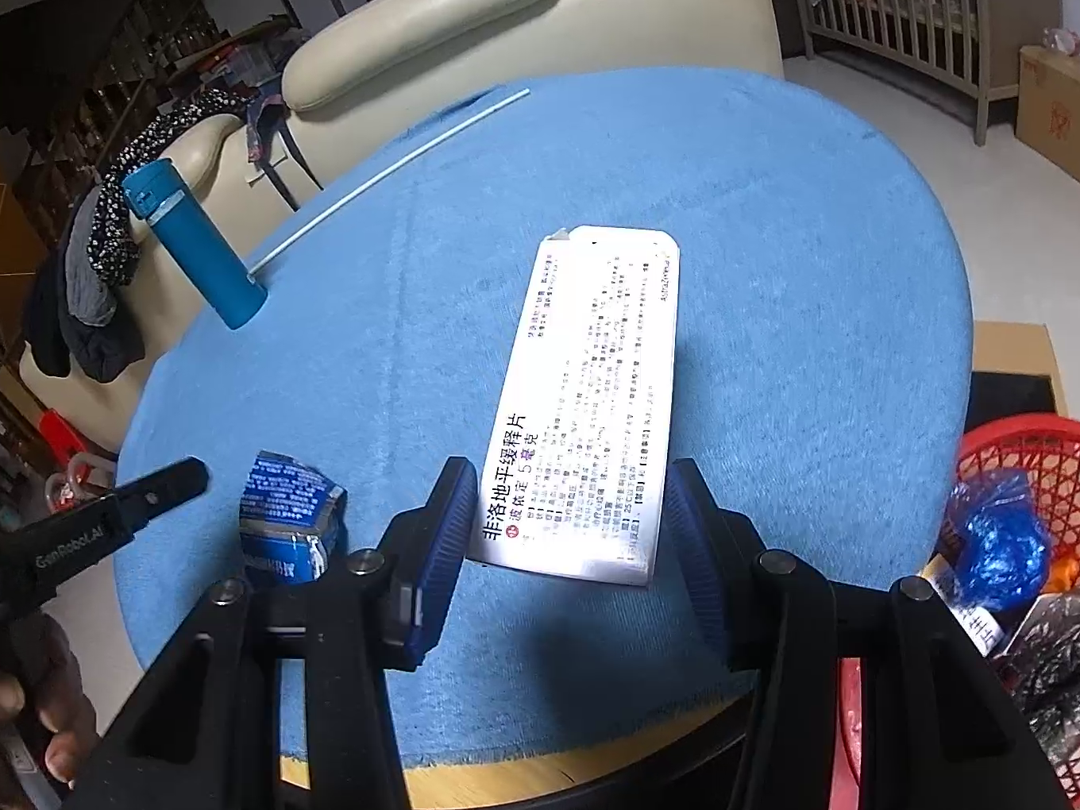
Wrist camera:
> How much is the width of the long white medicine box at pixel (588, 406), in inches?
1.7 inches, roughly.
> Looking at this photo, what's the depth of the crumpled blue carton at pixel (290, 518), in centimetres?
I'd say 21.3 centimetres.
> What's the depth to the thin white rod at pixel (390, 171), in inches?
That's 25.5 inches.
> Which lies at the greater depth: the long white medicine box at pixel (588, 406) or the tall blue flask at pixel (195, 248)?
The tall blue flask is more distant.
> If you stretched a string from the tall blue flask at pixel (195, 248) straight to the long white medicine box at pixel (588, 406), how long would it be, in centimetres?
Roughly 51.9 centimetres.
